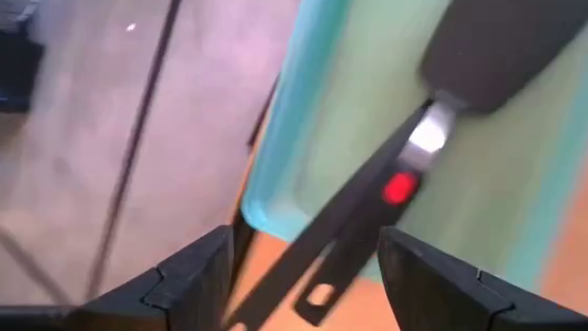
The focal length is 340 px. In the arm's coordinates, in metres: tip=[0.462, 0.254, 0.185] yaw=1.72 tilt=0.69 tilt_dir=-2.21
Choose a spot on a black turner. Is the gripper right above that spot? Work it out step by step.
Black turner: pixel (508, 28)
Where the gripper would land: (404, 229)
Error right in the picture ≈ 0.075 m
Error up in the picture ≈ 0.130 m
Picture right, in the arm's axes = (cos(yaw), sin(yaw)) = (cos(1.72), sin(1.72)) = (-0.149, 0.989)
Picture up, in the arm's axes = (-sin(yaw), cos(yaw)) = (-0.989, -0.149)
Move = error right × picture right + error up × picture up = 0.075 × (-0.149, 0.989) + 0.130 × (-0.989, -0.149) = (-0.140, 0.055) m
New position = tip + move = (0.462, 0.254) + (-0.140, 0.055) = (0.322, 0.309) m
Distance to move = √((-0.140)² + 0.055²) = 0.150 m
Lined up (within 0.02 m)? 0.150 ≥ 0.02, so no
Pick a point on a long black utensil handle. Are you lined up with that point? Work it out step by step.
Long black utensil handle: pixel (244, 322)
Where the gripper would land: (404, 229)
Error right in the picture ≈ -0.094 m
Error up in the picture ≈ -0.063 m
Picture right, in the arm's axes = (cos(yaw), sin(yaw)) = (cos(1.72), sin(1.72)) = (-0.149, 0.989)
Picture up, in the arm's axes = (-sin(yaw), cos(yaw)) = (-0.989, -0.149)
Move = error right × picture right + error up × picture up = -0.094 × (-0.149, 0.989) + (-0.063) × (-0.989, -0.149) = (0.076, -0.084) m
New position = tip + move = (0.462, 0.254) + (0.076, -0.084) = (0.538, 0.170) m
Distance to move = √(0.076² + (-0.084)²) = 0.113 m
Lined up (within 0.02 m)? 0.113 ≥ 0.02, so no
